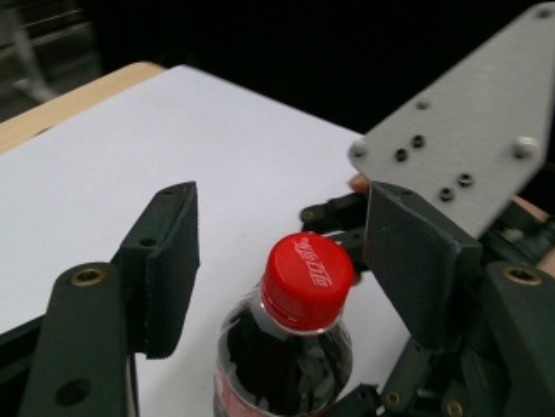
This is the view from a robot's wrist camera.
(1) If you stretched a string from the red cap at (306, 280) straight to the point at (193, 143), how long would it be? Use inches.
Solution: 15.5 inches
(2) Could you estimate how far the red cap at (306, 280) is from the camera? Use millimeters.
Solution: 128 millimeters
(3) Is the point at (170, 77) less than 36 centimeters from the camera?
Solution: no
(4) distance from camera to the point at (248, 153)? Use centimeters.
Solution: 48.5 centimeters
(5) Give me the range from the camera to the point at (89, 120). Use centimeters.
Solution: 49.3 centimeters
